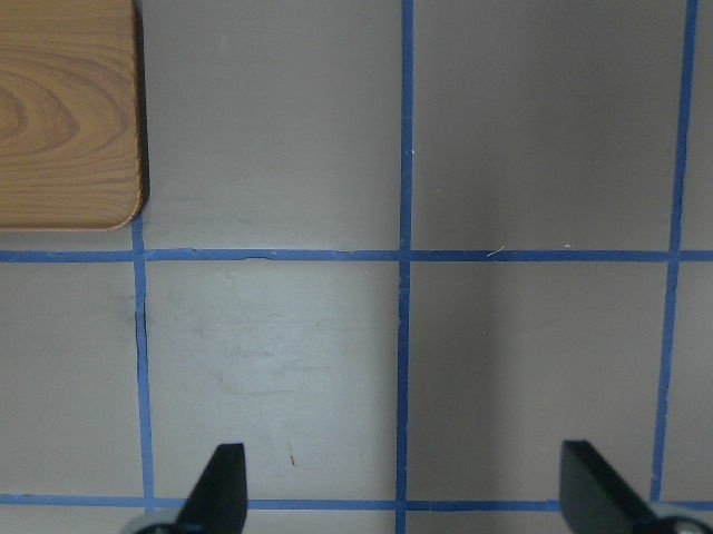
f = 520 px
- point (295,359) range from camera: 476 millimeters
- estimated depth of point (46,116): 452 millimeters
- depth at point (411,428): 482 millimeters
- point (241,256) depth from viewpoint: 466 millimeters
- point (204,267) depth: 468 millimeters
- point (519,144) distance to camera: 452 millimeters
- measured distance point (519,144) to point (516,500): 332 millimeters
